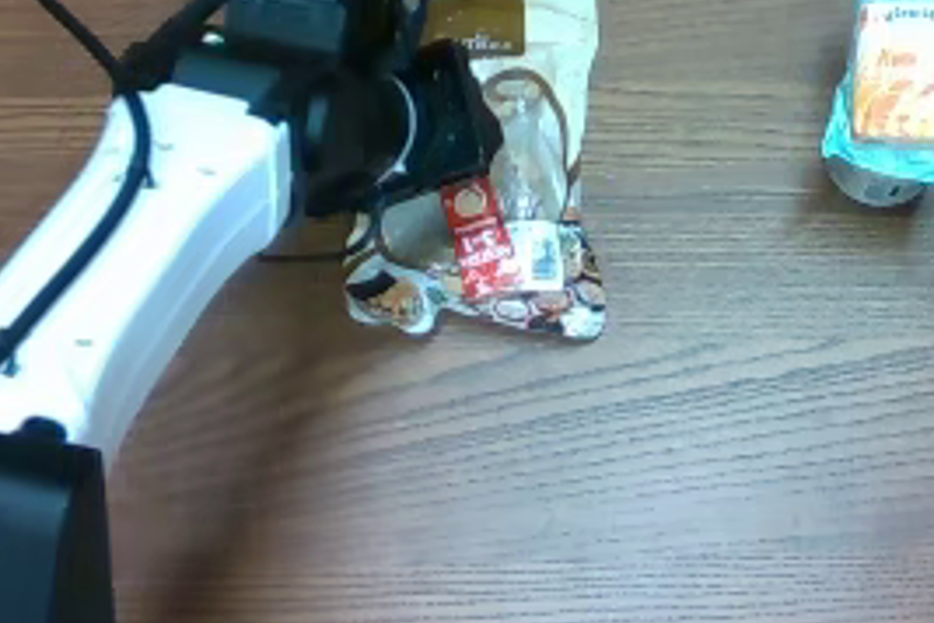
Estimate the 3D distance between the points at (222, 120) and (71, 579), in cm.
18.9
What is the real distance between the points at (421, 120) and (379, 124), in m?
0.04
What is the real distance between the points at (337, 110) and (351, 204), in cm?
16.7
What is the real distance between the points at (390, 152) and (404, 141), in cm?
1.1
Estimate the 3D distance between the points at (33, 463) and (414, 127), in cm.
34.4
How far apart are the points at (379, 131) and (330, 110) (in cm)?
10.8
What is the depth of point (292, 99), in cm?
59.1
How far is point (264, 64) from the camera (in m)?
0.61
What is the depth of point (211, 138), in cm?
56.6
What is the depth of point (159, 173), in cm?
54.6
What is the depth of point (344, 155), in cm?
65.3
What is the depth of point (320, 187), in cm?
79.4
